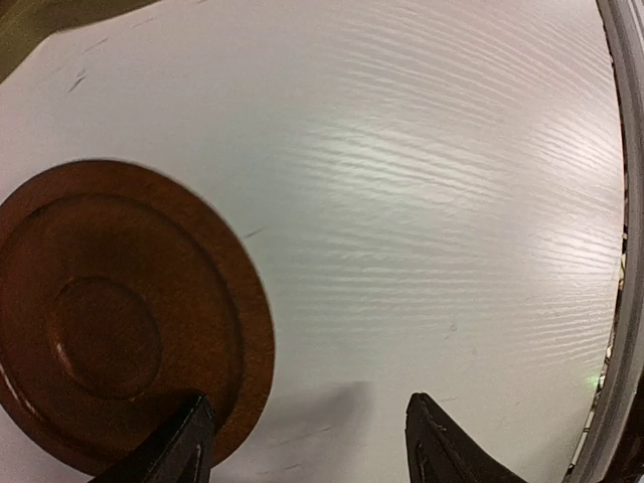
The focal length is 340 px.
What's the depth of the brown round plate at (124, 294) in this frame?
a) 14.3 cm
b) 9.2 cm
b
